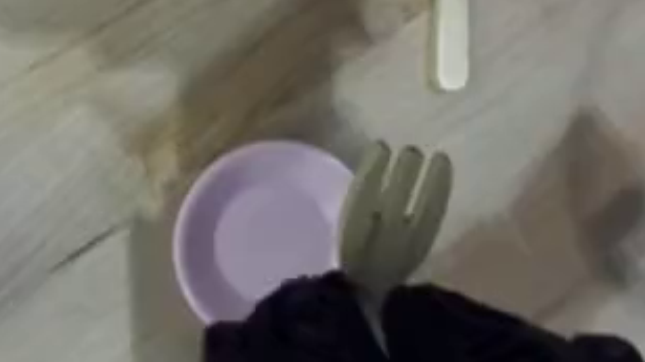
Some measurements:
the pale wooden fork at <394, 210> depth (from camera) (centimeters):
19.8
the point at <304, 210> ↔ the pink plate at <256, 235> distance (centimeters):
2.1
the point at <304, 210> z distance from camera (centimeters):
29.6
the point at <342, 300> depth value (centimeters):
17.9
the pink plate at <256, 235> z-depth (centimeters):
29.2
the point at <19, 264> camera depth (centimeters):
27.1
